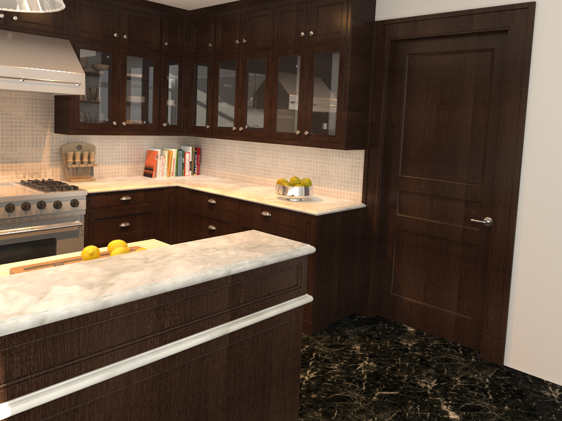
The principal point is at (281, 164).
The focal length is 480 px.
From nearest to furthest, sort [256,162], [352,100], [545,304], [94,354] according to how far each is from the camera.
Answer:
1. [94,354]
2. [545,304]
3. [352,100]
4. [256,162]

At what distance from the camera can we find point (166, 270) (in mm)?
1396

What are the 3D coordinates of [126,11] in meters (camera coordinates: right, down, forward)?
(-1.39, -1.38, 4.36)

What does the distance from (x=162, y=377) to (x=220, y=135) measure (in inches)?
133

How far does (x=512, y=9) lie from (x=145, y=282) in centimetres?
284

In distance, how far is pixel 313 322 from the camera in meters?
3.50

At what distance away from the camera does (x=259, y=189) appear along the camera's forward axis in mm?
4385

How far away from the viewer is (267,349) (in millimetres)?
1660

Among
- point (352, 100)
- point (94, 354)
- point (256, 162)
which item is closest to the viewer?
point (94, 354)

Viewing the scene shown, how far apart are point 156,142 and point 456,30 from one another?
123 inches

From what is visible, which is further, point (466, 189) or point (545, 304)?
point (466, 189)

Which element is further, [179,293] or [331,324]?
[331,324]

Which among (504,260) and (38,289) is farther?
(504,260)

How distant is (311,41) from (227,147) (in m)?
1.63

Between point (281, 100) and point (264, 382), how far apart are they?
8.89ft

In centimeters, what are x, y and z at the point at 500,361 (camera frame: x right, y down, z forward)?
(144, 129, 318)

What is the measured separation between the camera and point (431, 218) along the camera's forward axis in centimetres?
359

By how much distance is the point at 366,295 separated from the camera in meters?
3.89

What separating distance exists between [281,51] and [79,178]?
7.06ft

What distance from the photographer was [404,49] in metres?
3.68

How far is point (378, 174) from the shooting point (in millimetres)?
3774

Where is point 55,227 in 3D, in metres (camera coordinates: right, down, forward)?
(-1.73, 0.48, 3.72)

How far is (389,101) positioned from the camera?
376cm
